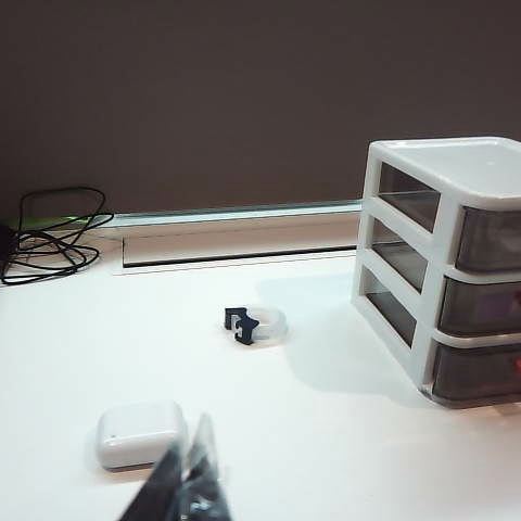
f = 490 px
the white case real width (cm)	6
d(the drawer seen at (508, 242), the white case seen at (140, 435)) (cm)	26
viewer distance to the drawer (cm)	31
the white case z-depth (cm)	31
